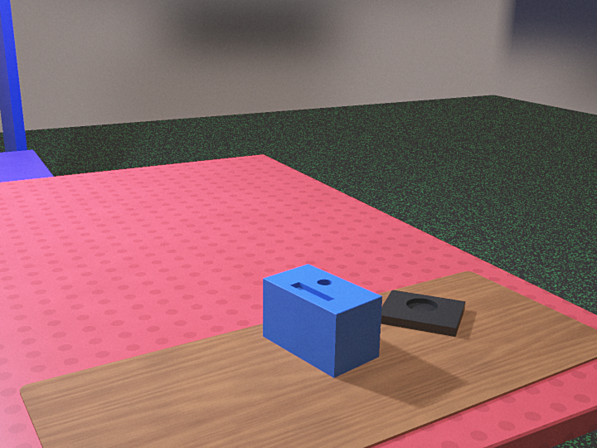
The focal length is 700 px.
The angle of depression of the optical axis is 19 degrees.
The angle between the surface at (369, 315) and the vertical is 0 degrees.
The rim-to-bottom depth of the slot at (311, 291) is 0.6 cm.
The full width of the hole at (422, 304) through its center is 3.6 cm.
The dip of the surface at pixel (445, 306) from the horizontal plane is 0 degrees.
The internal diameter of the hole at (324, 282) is 1.6 cm.
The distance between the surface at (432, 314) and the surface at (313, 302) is 17.2 cm.
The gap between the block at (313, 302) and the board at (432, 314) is 5.3 cm.
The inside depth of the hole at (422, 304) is 0.6 cm.
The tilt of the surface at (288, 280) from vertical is 89 degrees.
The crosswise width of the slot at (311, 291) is 1.2 cm.
